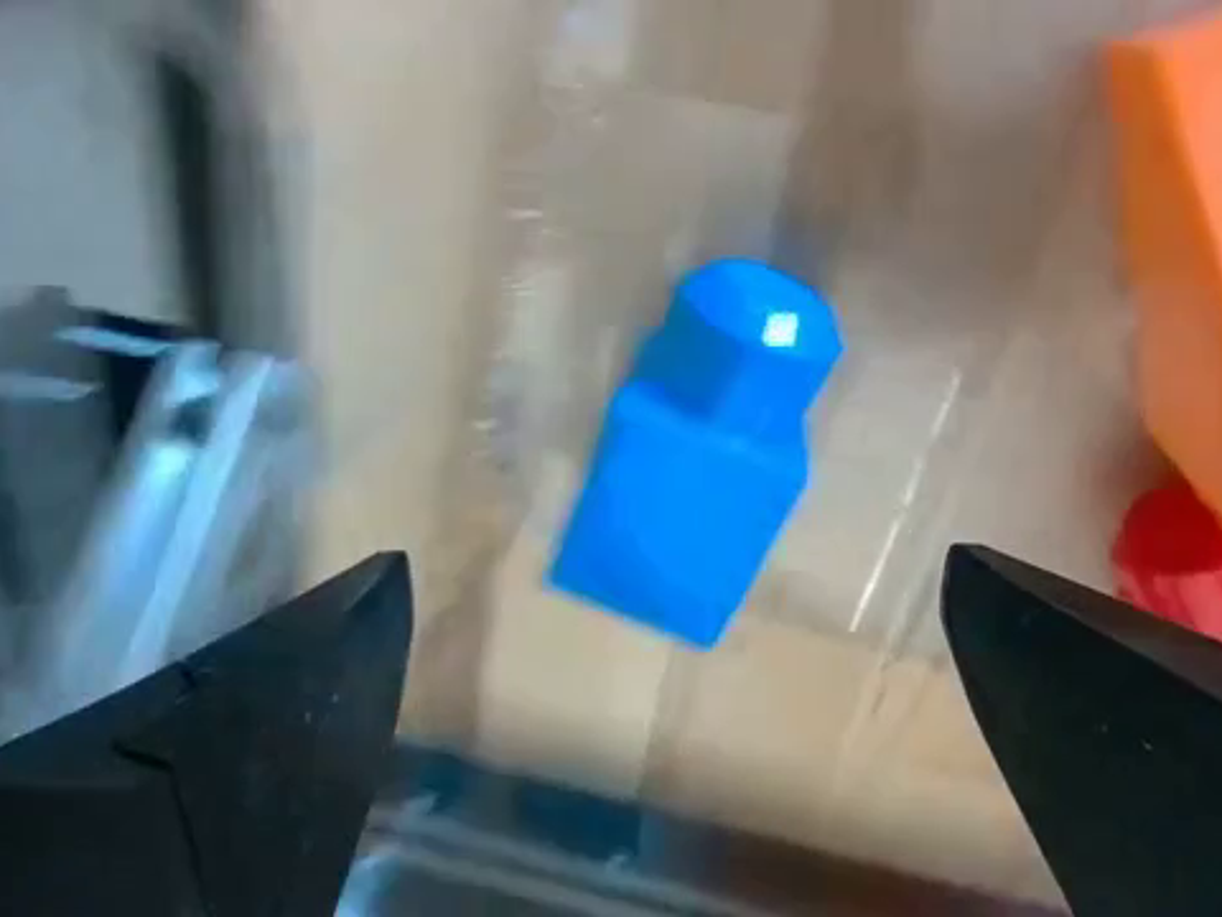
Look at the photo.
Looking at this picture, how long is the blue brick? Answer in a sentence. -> I make the blue brick about 62 millimeters.
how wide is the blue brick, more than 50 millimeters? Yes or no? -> no
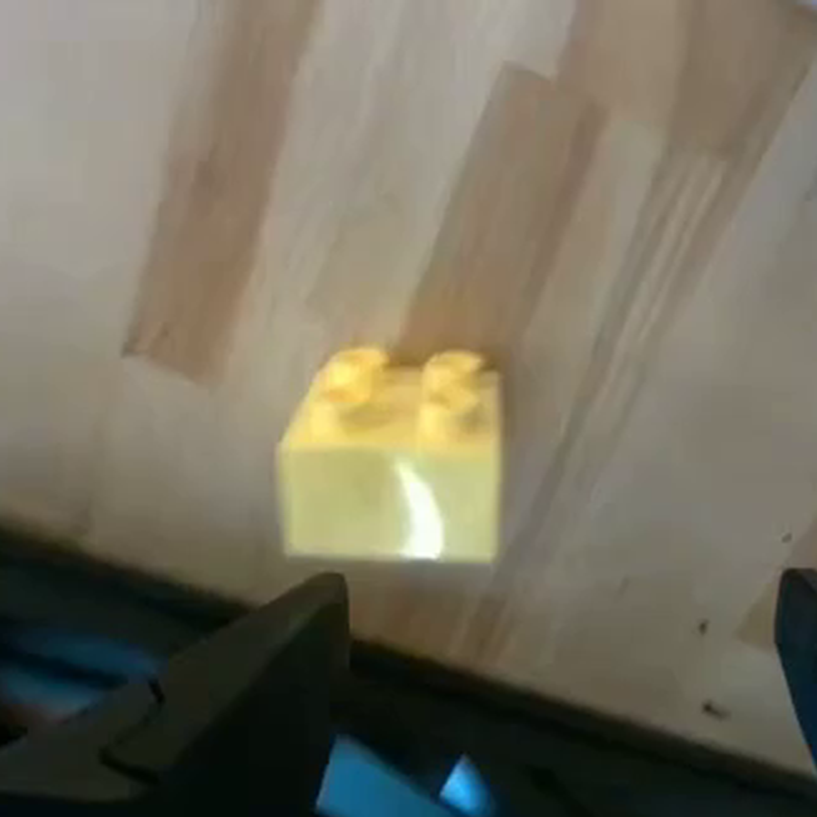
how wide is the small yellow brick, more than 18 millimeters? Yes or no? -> yes
